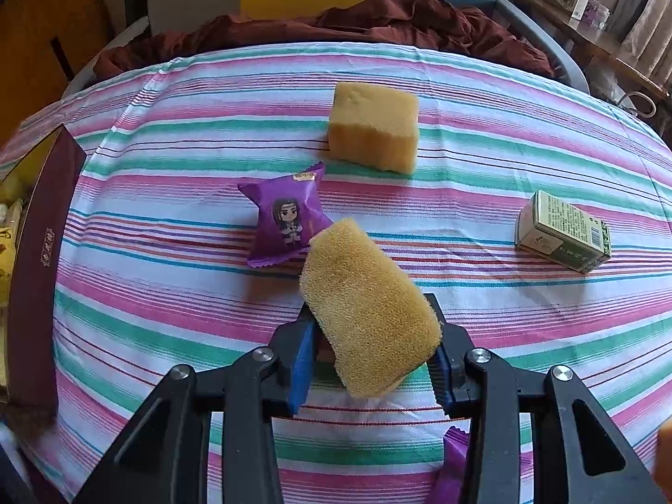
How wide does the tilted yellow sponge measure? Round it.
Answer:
4 centimeters.
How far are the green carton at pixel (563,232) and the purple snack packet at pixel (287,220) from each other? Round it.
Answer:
16 centimeters.
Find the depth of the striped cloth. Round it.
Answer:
19 centimeters.
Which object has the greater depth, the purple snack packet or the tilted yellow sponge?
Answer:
The purple snack packet.
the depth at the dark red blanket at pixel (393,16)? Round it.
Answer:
37 centimeters.
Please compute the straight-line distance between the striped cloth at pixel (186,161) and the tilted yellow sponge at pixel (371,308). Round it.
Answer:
19 centimeters.
